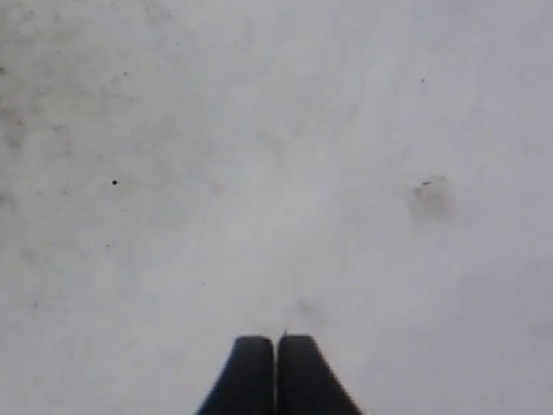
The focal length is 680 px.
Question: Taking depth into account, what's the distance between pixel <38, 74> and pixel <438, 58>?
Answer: 16.6 centimeters

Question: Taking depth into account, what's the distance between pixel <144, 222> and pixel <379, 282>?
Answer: 8.2 centimeters

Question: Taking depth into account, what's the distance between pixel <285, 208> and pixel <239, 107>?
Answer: 5.2 centimeters

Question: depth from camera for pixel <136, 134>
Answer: 25.7 centimeters

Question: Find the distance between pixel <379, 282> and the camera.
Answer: 22.0 centimeters

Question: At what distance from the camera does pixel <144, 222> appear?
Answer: 23.3 centimeters

